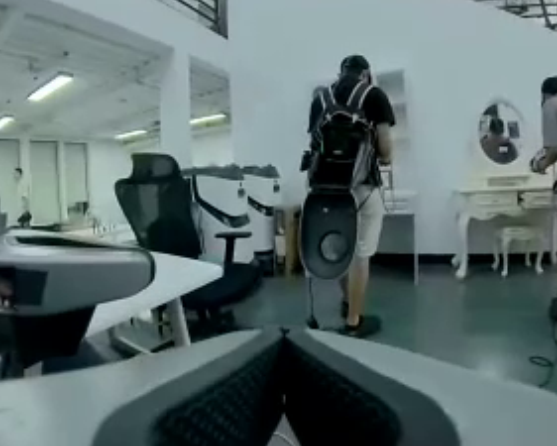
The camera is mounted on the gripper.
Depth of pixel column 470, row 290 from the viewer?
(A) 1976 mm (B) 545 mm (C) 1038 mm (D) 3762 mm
(A) 1976 mm

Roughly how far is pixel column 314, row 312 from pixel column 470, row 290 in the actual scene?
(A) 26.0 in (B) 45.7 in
(B) 45.7 in

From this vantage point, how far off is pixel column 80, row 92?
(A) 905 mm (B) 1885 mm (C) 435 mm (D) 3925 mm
(D) 3925 mm

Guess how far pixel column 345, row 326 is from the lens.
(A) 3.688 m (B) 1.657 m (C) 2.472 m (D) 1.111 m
(B) 1.657 m

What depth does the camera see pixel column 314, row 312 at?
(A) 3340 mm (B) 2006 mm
(B) 2006 mm

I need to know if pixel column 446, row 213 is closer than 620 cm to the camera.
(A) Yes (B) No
(A) Yes

